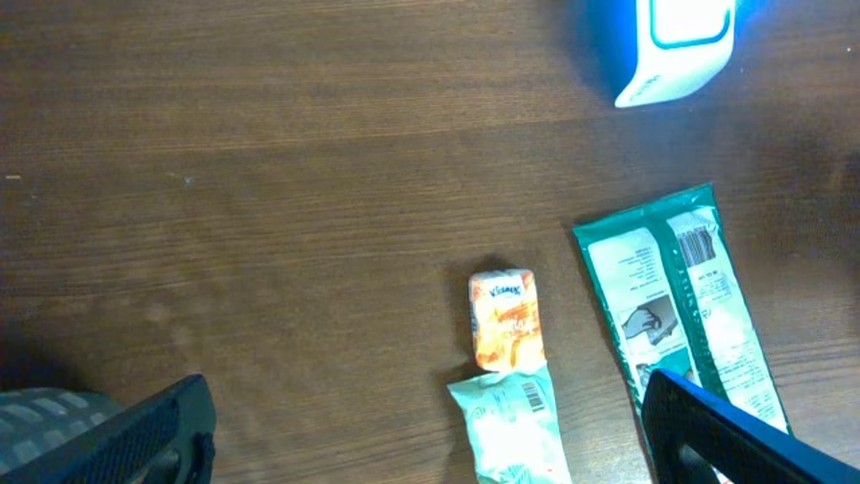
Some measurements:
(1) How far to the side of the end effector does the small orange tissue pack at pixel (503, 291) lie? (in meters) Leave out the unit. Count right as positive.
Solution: +0.06
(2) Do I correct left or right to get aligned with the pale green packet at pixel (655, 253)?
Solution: right
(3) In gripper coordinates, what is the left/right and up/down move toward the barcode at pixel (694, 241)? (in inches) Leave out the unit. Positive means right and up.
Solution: (+9, -4)
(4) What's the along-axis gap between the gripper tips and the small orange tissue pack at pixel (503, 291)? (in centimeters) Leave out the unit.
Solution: 23
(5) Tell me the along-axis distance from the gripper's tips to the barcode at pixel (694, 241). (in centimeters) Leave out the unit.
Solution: 28
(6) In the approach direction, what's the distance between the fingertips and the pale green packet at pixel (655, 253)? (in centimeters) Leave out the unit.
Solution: 27
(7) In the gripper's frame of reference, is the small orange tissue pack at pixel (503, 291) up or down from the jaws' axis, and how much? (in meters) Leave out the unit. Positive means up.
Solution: -0.12
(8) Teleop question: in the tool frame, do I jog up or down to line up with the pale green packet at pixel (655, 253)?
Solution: down
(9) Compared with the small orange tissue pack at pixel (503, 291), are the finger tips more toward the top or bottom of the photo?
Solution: bottom
